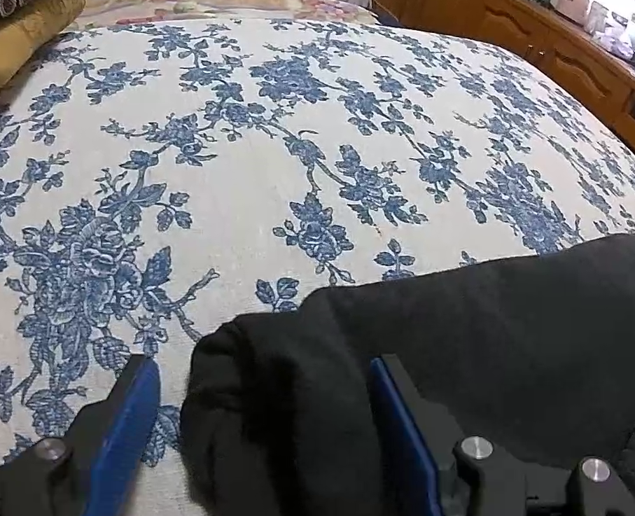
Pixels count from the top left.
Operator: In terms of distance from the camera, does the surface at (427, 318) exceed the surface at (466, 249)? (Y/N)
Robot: N
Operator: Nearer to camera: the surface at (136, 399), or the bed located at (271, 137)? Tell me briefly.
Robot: The surface at (136, 399) is closest.
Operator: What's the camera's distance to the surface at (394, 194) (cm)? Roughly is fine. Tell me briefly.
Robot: Close to 21 centimeters.
